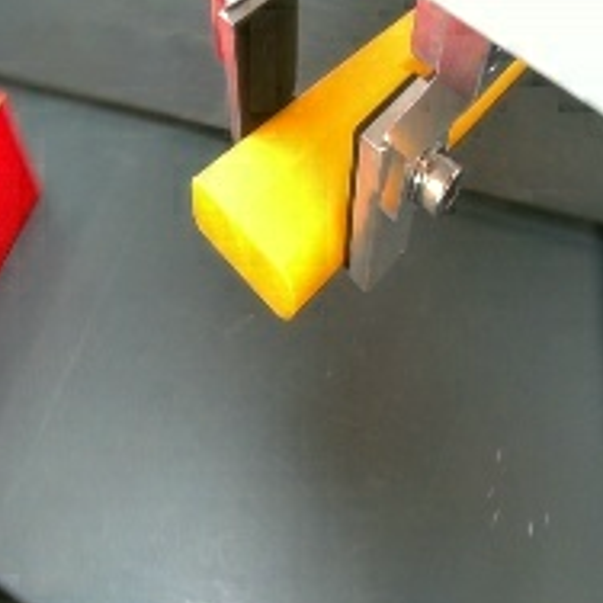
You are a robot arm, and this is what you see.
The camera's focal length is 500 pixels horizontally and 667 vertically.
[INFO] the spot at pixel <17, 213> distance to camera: 265 mm.
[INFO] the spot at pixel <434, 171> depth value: 105 mm.
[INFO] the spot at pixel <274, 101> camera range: 146 mm.
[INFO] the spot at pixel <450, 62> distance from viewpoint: 99 mm.
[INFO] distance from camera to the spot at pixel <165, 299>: 250 mm.
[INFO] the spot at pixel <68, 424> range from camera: 219 mm.
